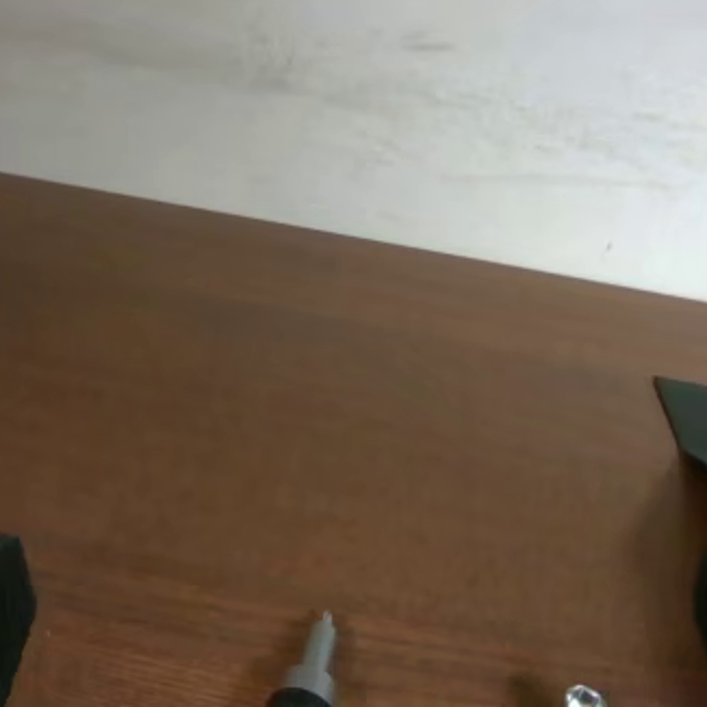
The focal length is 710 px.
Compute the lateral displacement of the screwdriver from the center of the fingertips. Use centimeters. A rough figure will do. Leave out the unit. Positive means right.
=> -2
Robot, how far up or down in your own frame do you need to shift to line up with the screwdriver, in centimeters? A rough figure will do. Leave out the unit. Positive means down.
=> +15
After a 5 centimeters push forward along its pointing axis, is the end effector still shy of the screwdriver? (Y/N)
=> Y.
